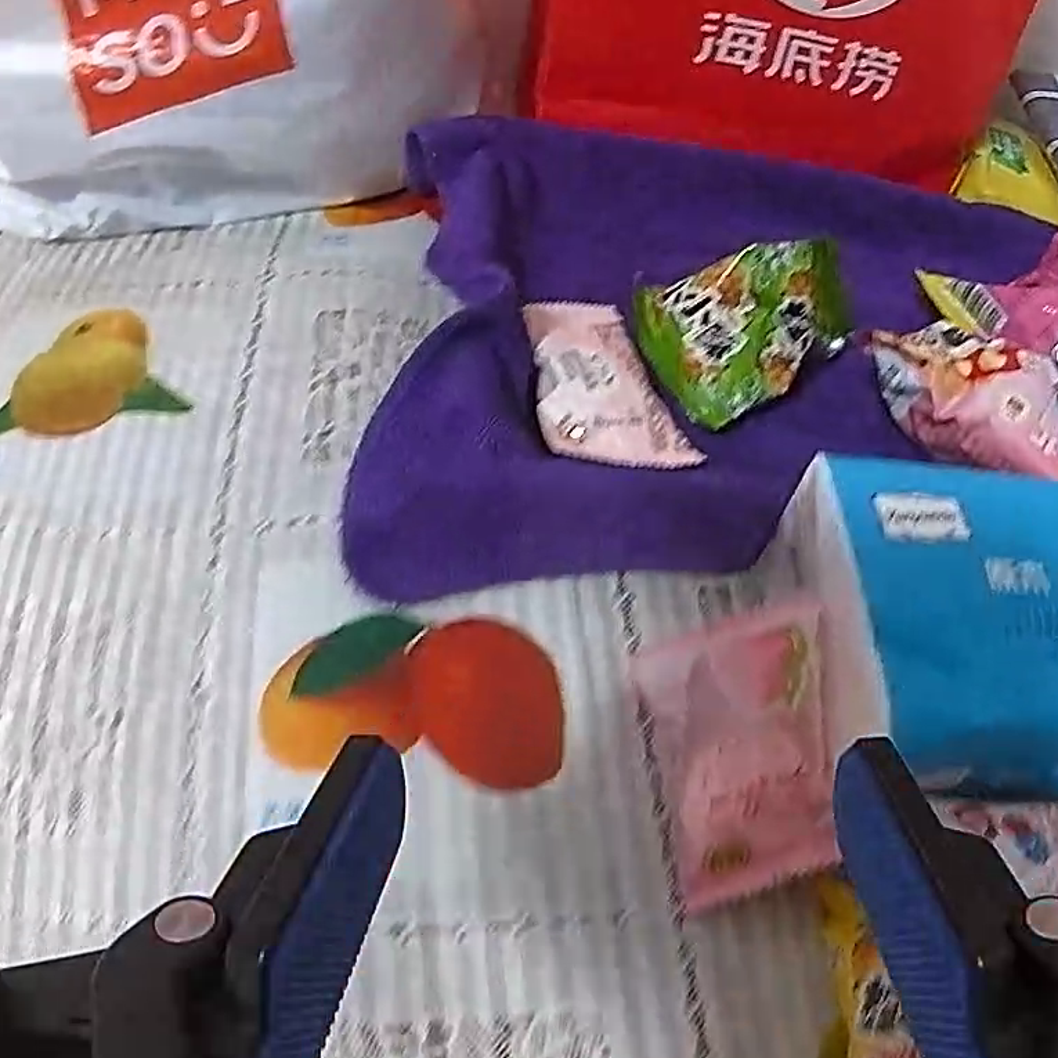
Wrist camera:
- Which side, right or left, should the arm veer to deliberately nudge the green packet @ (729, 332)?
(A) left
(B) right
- B
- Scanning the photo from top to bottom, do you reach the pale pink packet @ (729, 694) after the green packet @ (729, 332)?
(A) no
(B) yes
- B
